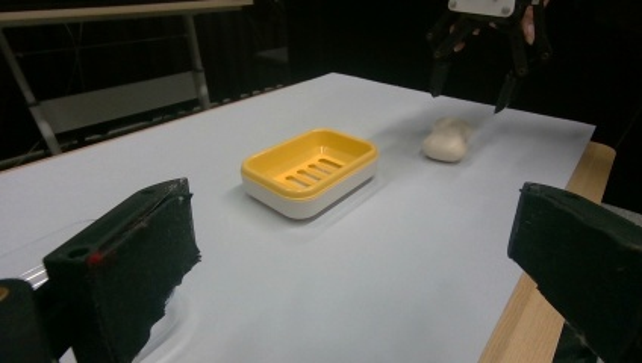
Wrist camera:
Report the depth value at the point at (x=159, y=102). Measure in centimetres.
The depth is 177.8 cm.

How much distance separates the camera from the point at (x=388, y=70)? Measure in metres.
The depth is 1.081 m.

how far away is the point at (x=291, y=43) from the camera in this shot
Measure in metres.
Approximately 1.526 m.

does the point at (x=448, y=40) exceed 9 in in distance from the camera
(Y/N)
Y

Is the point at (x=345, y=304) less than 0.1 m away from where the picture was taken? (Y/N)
N

